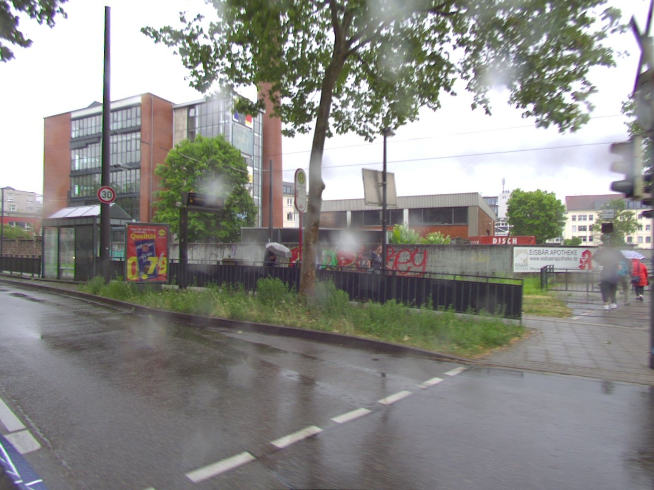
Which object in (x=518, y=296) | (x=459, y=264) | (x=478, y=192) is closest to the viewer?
(x=518, y=296)

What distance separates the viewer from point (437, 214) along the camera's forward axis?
2978cm

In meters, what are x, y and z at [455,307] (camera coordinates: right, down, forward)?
(2.88, 1.37, 9.18)

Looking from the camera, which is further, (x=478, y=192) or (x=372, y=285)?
(x=478, y=192)

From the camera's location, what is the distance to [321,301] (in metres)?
8.75

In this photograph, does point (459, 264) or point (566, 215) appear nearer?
point (459, 264)

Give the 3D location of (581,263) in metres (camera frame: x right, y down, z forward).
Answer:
(13.37, 0.95, 21.55)

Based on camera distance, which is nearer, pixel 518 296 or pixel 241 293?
pixel 518 296

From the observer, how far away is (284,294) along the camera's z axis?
30.4ft

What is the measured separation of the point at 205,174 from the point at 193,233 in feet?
27.8

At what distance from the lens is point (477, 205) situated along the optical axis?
81.0ft

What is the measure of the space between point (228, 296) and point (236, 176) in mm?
30111

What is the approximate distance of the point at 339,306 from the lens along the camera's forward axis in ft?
28.1

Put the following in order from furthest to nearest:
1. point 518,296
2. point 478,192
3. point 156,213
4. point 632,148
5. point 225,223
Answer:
point 156,213 → point 225,223 → point 478,192 → point 518,296 → point 632,148

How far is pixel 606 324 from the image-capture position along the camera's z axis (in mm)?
9197

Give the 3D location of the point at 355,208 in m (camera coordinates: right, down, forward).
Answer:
(1.98, -2.44, 28.09)

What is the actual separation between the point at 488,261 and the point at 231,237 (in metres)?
26.9

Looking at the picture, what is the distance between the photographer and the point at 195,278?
11.2 metres

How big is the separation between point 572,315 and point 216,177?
3465 cm

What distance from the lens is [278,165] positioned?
168 ft

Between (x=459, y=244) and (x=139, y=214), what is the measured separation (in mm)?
35759

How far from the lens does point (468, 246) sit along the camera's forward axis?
2031 centimetres

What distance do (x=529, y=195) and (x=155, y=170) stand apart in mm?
40501
